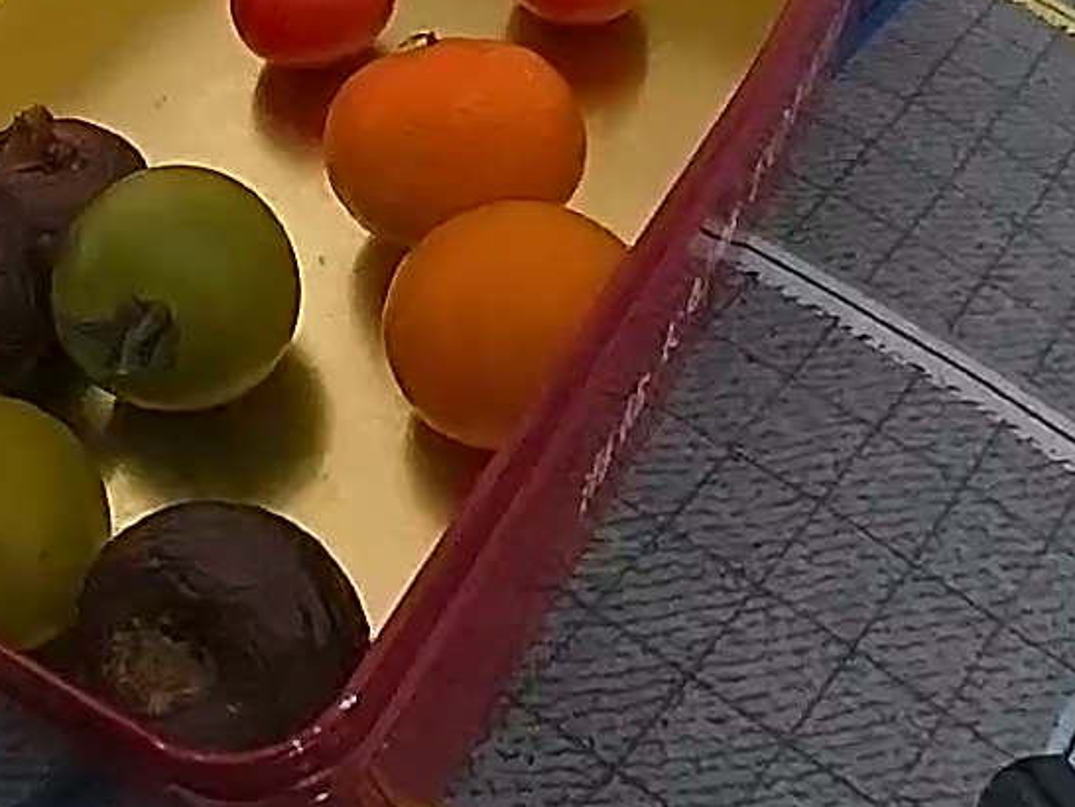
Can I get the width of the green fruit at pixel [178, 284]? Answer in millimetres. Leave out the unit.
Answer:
35
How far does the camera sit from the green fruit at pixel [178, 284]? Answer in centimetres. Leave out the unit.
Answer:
16
